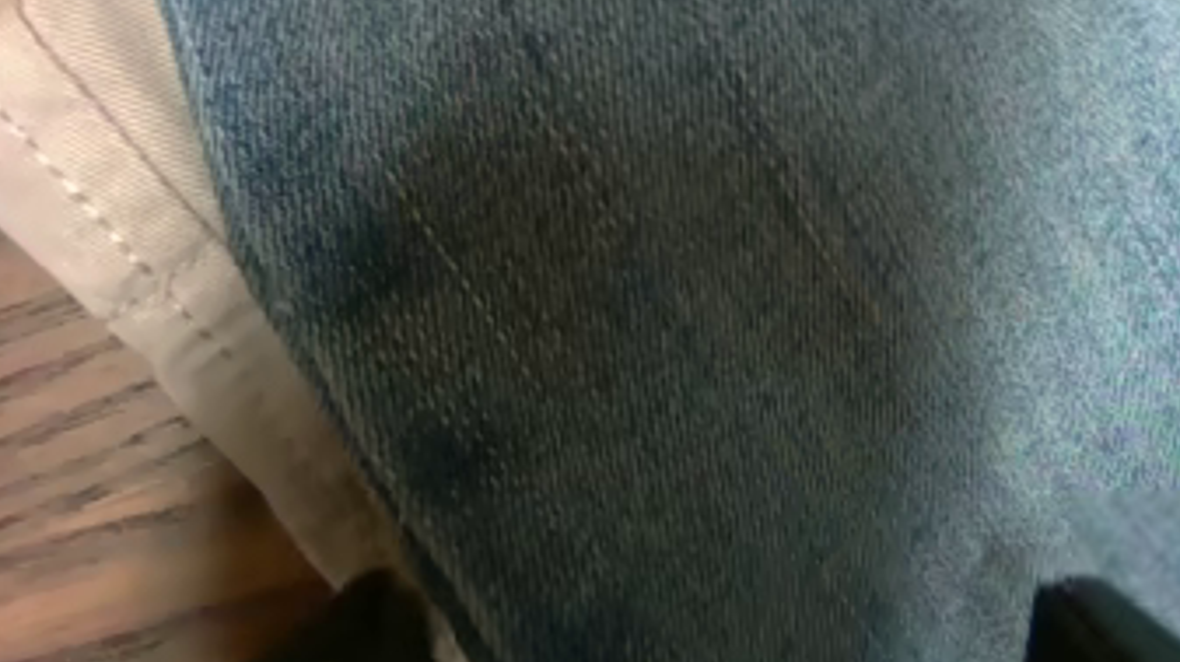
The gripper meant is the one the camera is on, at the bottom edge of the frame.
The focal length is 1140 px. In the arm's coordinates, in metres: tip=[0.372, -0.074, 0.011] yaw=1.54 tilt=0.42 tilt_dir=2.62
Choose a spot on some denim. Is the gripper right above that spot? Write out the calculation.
Denim: at (1020, 68)
Going straight down, the gripper lands at: (699, 588)
Offset right in the image: about 0.030 m
Offset up in the image: about 0.048 m
Image right, in the arm's axes = (cos(yaw), sin(yaw)) = (cos(1.54), sin(1.54)) = (0.031, 1.000)
Image up, in the arm's axes = (-sin(yaw), cos(yaw)) = (-1.000, 0.031)
Move = offset right * image right + offset up * image up = 0.030 * (0.031, 1.000) + 0.048 * (-1.000, 0.031) = (-0.047, 0.031) m
Target = tip + move = (0.372, -0.074) + (-0.047, 0.031) = (0.325, -0.043) m
Distance to move = sqrt((-0.047)^2 + 0.031^2) = 0.056 m
Lined up (within 0.02 m)? 0.056 >= 0.02, so no
